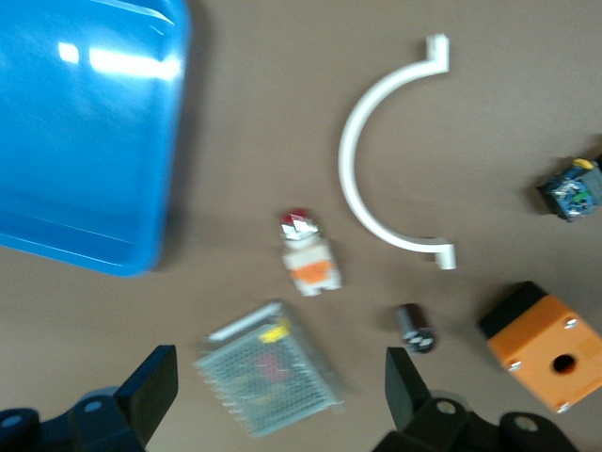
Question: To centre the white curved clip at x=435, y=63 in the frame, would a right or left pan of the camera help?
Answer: Right

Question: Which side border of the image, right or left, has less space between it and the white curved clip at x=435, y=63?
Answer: Right

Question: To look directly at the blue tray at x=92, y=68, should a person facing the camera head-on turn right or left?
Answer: Right

